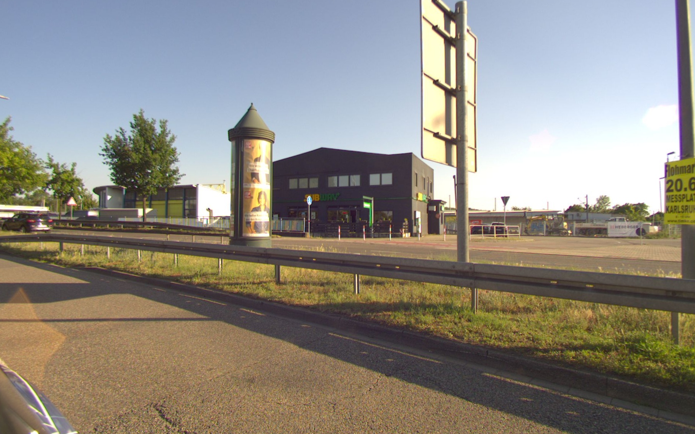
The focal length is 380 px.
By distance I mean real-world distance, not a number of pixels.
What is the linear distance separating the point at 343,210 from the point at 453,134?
30.0 metres

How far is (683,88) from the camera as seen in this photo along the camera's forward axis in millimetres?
5514

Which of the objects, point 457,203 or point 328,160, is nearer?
point 457,203

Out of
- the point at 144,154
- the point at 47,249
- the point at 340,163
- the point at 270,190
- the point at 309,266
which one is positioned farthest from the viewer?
the point at 340,163

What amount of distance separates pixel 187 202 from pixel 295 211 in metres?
15.8

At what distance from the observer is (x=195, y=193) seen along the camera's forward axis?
49.6m

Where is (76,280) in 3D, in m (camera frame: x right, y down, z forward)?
(-6.76, 1.53, 9.44)

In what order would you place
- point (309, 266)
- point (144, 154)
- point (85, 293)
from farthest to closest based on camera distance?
1. point (144, 154)
2. point (85, 293)
3. point (309, 266)

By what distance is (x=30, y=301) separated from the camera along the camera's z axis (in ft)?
23.1

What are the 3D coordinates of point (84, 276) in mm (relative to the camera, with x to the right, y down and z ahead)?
(-6909, 1514, 9981)

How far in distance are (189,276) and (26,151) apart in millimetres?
25615

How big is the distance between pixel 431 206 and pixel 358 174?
31.8 ft

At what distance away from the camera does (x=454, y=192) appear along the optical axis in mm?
7517

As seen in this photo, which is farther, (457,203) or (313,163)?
(313,163)

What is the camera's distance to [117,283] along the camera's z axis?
906cm

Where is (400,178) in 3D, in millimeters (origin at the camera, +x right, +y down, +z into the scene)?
(4779, -3372, 34406)

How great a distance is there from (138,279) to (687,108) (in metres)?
10.7

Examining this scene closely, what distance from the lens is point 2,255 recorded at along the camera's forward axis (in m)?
14.9

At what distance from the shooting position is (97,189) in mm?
53736

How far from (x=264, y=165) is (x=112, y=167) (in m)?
24.7

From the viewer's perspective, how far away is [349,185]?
36.5 meters

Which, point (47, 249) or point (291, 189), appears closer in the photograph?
point (47, 249)

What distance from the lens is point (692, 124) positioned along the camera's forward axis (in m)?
5.37
